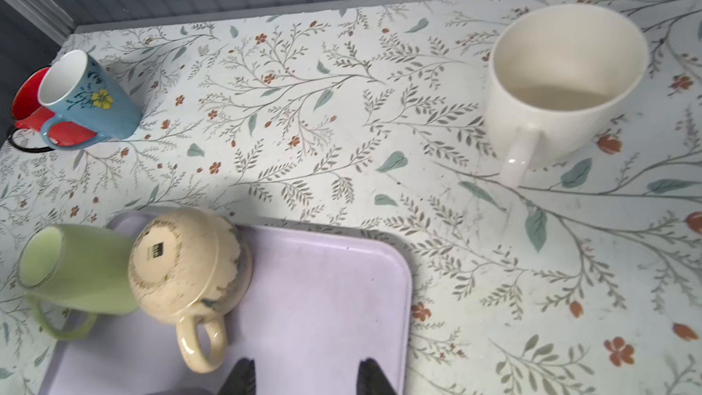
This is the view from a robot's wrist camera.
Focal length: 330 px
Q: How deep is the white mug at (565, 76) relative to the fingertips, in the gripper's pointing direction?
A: around 207 millimetres
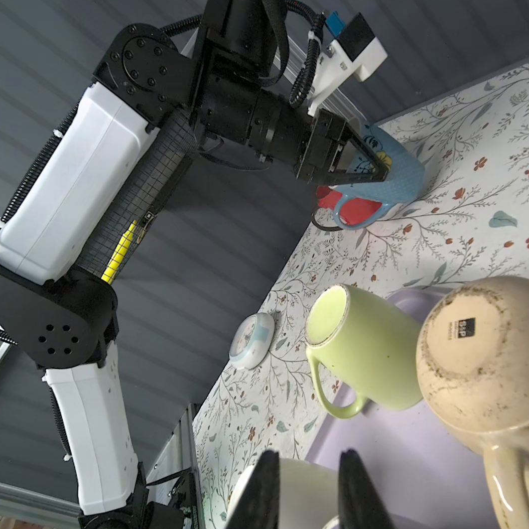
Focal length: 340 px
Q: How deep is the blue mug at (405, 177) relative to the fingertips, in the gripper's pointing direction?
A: around 356 millimetres
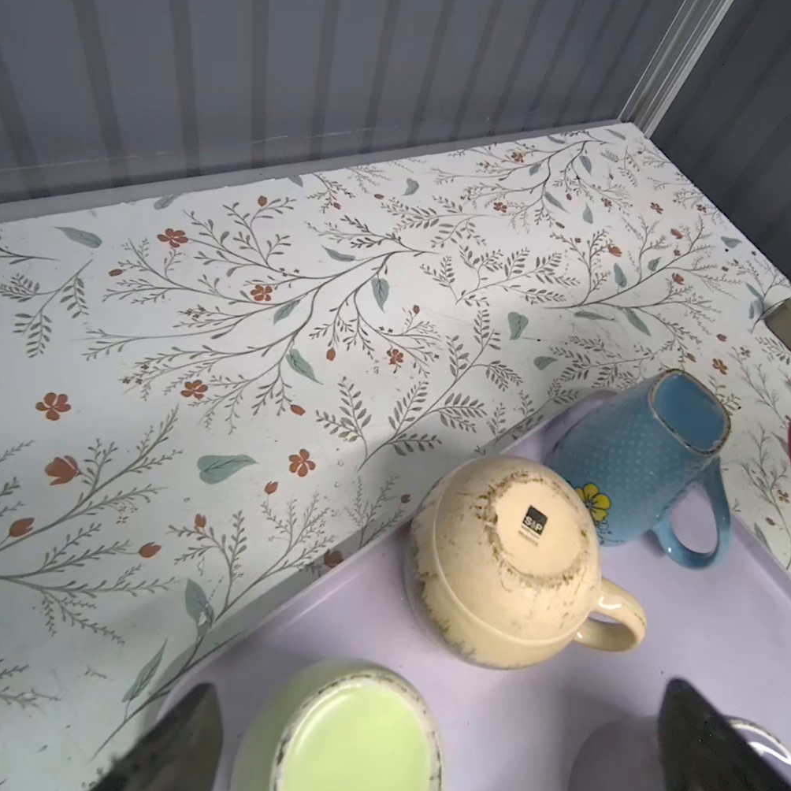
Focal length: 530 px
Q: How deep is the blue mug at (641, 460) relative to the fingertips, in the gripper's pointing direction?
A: around 197 millimetres
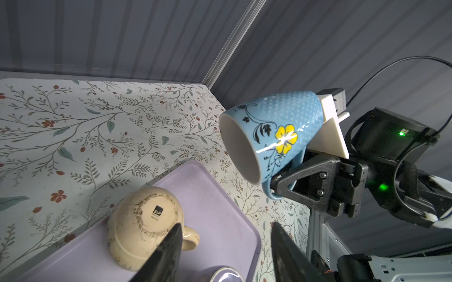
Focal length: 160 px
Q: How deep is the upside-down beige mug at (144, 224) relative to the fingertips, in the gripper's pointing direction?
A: around 71 millimetres
